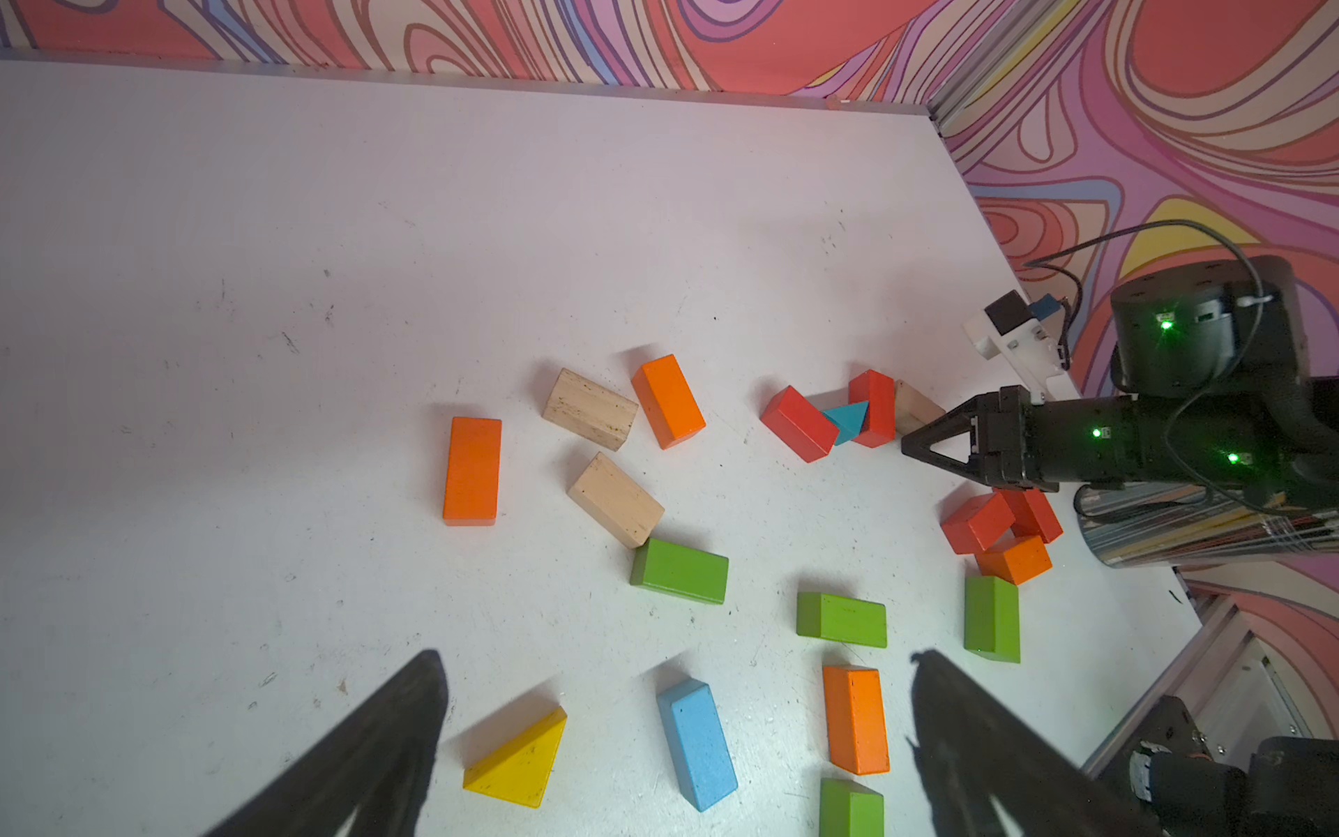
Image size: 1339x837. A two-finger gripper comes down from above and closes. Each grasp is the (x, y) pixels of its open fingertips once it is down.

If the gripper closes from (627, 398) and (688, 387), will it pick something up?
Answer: Yes

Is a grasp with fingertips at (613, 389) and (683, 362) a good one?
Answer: Yes

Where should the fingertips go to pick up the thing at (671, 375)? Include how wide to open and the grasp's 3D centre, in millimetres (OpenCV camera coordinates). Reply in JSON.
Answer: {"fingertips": [[637, 362], [697, 446]], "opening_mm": 79, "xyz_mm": [-4, -5, 373]}

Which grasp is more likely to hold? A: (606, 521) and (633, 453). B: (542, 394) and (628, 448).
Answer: B

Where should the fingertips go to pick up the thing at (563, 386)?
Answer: [[534, 389], [640, 440]]

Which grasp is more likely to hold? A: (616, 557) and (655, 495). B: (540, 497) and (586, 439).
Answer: A

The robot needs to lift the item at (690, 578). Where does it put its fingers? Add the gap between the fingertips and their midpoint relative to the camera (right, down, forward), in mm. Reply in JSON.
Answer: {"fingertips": [[597, 557], [649, 477]], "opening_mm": 66, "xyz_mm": [-34, 69, 332]}

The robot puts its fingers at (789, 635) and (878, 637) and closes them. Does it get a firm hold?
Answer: Yes

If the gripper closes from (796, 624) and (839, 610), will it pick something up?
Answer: No

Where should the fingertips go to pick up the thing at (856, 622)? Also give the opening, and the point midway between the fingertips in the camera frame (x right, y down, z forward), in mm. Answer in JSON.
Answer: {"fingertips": [[826, 588], [831, 651]], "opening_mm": 42, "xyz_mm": [121, 151, 362]}

